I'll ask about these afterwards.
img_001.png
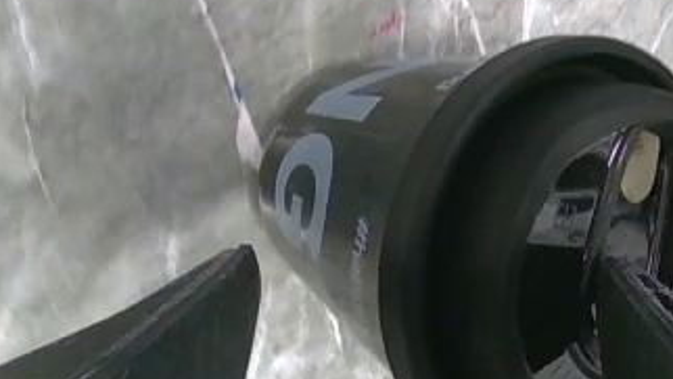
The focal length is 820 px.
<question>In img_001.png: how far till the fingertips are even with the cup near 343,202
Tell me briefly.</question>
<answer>15 mm in the pointing direction.</answer>
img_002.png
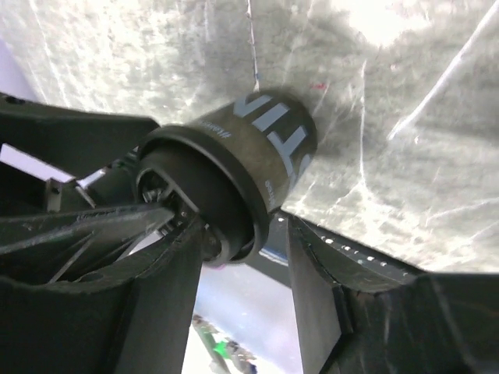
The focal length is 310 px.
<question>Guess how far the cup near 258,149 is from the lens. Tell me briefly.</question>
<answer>About 163 mm from the camera.</answer>
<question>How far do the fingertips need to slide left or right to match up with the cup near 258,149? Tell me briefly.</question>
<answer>7 mm right, more or less.</answer>
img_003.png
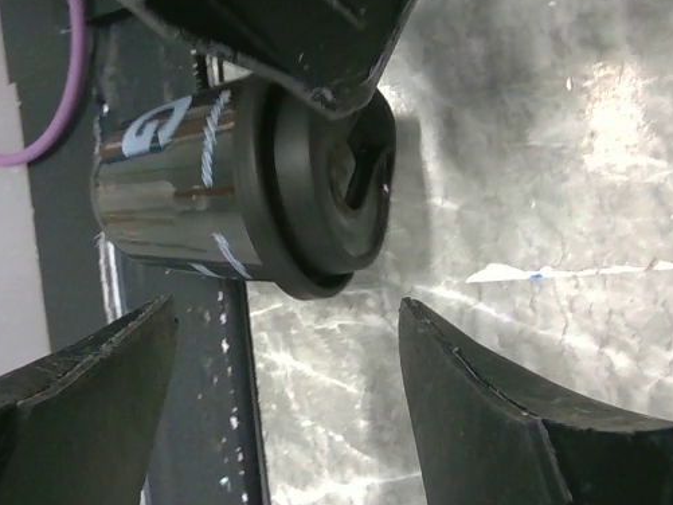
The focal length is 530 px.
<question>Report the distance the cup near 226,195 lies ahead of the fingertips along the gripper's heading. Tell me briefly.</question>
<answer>Around 33 mm to go.</answer>
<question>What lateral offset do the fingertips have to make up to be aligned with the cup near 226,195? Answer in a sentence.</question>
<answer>It comes to 18 mm left.</answer>
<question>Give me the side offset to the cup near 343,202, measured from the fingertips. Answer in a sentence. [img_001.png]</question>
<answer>That's 16 mm left.</answer>
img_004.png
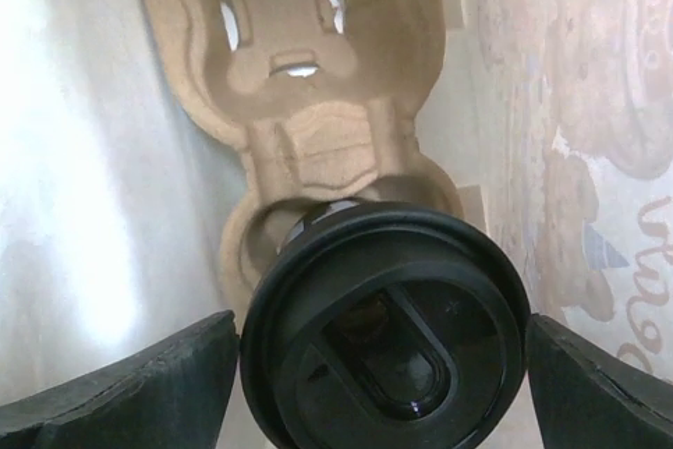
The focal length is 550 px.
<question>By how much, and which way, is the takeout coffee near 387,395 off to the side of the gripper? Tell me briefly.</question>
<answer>Estimate: 3 mm right.</answer>
